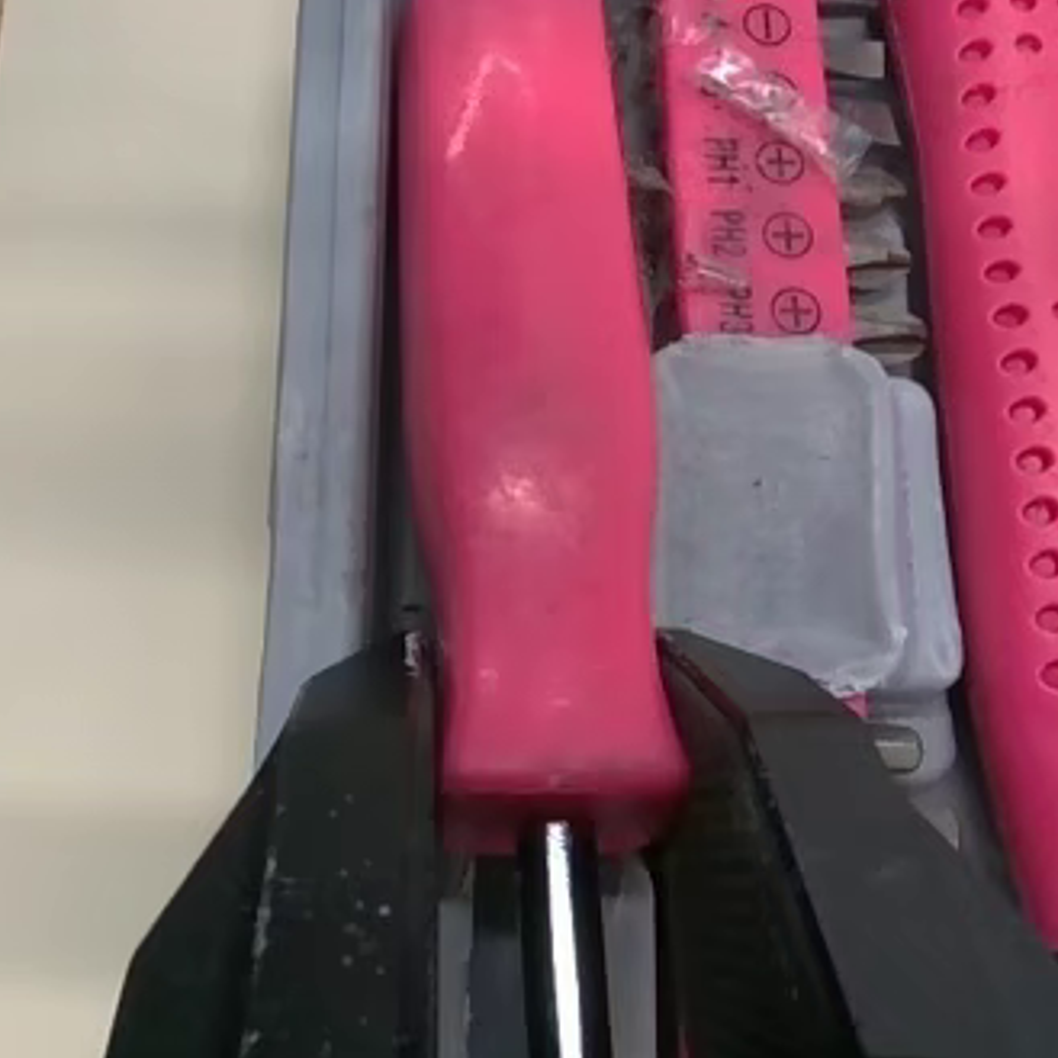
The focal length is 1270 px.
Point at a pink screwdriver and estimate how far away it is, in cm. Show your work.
Pixel: (522, 438)
Edges: (437, 648), (652, 628)
Size in the image = sqrt((652 - 437)**2 + (648 - 628)**2) = 216 px
Physical size ~ 1.6 cm
Depth = focal length * physical size / size in the image = 1270 * 1.6 / 216 = 9.4 cm
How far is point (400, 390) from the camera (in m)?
0.115
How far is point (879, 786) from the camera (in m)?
0.074
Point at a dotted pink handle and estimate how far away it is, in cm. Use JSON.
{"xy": [1021, 438], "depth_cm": 11.0}
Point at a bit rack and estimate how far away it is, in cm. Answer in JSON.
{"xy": [754, 82], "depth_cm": 11.9}
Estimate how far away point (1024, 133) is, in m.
0.116
